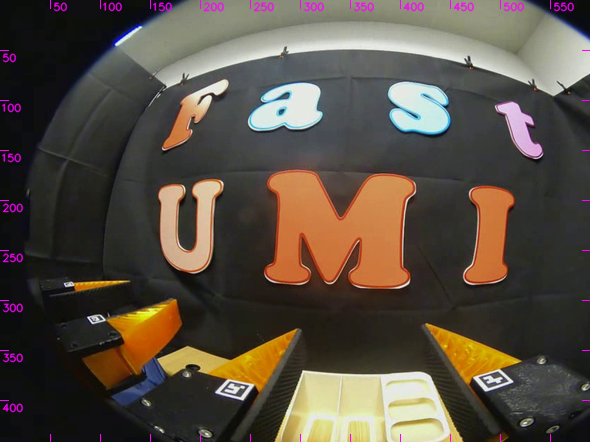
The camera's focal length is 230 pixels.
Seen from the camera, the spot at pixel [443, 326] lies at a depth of 42.7 cm.
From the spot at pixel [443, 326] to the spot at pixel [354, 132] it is 62.6 cm.
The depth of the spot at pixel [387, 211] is 47.6 cm.
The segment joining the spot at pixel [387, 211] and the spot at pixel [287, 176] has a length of 26.2 cm.
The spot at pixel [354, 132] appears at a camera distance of 53.6 cm.
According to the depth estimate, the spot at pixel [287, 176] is 56.1 cm from the camera.
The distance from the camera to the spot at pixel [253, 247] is 58.4 cm.
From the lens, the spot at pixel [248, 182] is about 60.1 cm away.
